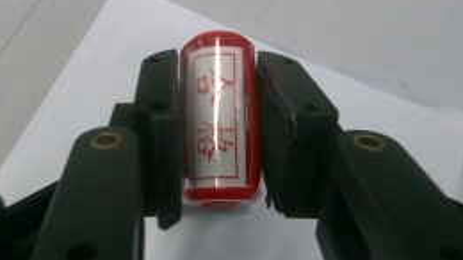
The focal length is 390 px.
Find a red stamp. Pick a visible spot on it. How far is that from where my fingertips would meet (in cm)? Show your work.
Where the fingertips would meet: pixel (207, 104), depth ≈ 10.8 cm
Red stamp: pixel (218, 121), depth ≈ 10.4 cm
Ahead = object depth - fingertip depth = 10.4 - 10.8 = -0.4 cm
Right of the fingertips ≈ 0.3 cm
Down from the fingertips ≈ 0.5 cm
Total distance = sqrt(ahead^2 + right^2 + down^2) = sqrt((-0.4)^2 + 0.3^2 + 0.5^2) = 0.7 cm
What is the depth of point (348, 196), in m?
0.07
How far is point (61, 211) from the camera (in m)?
0.06
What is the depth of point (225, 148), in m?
0.10
